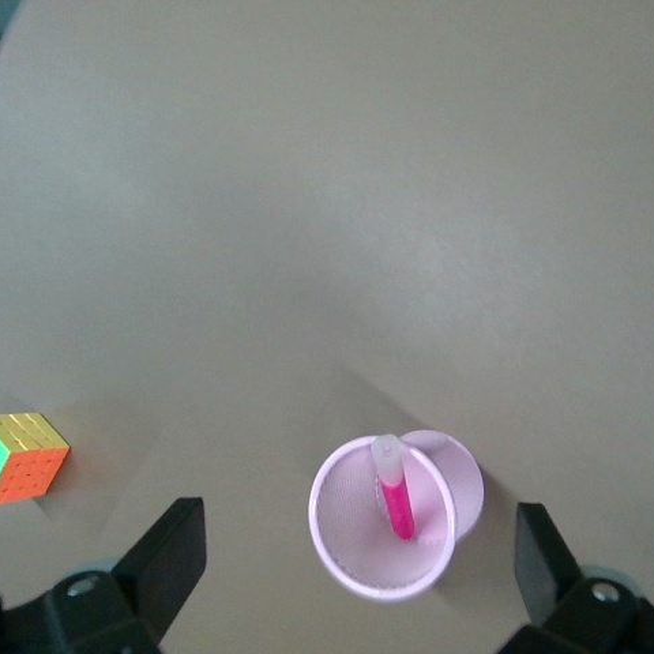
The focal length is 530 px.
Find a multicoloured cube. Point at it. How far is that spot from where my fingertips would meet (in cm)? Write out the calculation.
Where the fingertips would meet: at (360, 532), depth ~ 16.4 cm
Multicoloured cube: at (12, 458), depth ~ 47.3 cm
Forward = object depth - fingertip depth = 47.3 - 16.4 = 30.9 cm
Right of the fingertips ~ -33.3 cm
Down from the fingertips ~ 5.1 cm
Straight-line distance = sqrt(forward**2 + right**2 + down**2) = sqrt(30.9**2 + (-33.3)**2 + 5.1**2) = 45.7 cm
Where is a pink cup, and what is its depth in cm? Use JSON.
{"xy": [461, 480], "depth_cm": 36.8}
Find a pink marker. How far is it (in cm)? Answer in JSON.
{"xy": [397, 503], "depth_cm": 32.5}
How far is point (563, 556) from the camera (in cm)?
11.9
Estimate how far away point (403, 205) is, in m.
0.41
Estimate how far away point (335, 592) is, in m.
0.41
